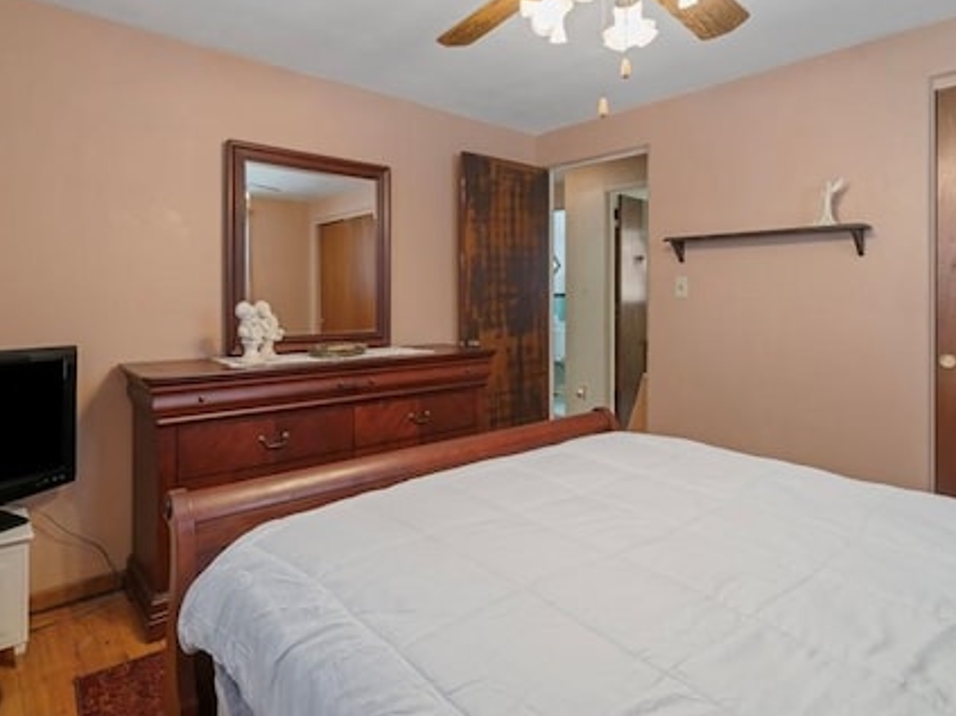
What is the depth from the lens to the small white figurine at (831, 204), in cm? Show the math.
Edges: (837, 178), (826, 225)
Physical size parallel to the image plane ≈ 22.1 cm
Size in pixels = √((837 − 826)² + (225 − 178)²) = 48 px
Focal length ≈ 580 px
Depth = focal length × physical size / size in pixels = 580 × 22.1 / 48 = 267.0 cm
